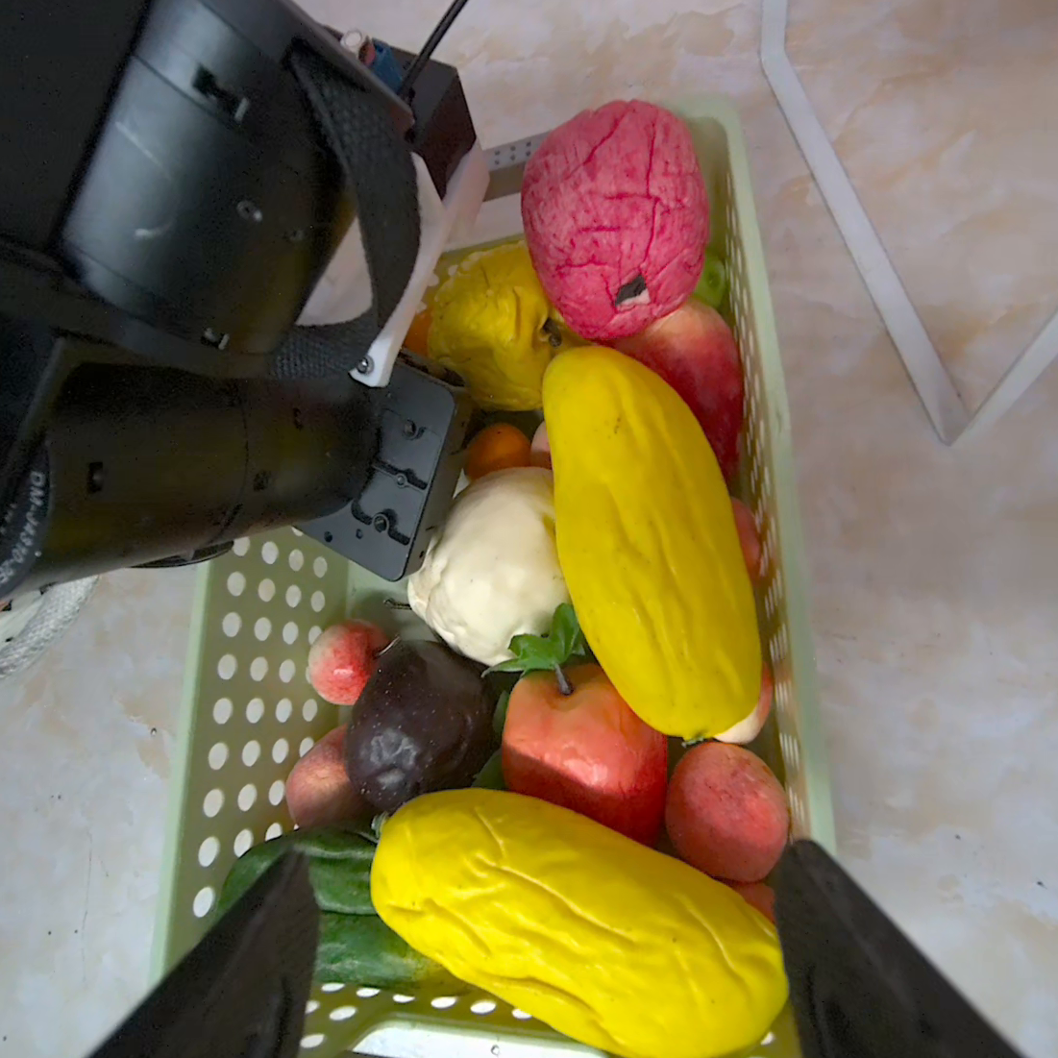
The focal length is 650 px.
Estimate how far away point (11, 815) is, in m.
0.349
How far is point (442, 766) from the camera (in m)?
0.228
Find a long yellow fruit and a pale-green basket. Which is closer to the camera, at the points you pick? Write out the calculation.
Long yellow fruit: at (567, 918), depth ≈ 17.6 cm
Pale-green basket: at (279, 590), depth ≈ 27.2 cm
Compare the depths: 17.6 < 27.2
Closer to the camera: long yellow fruit
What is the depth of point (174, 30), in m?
0.095
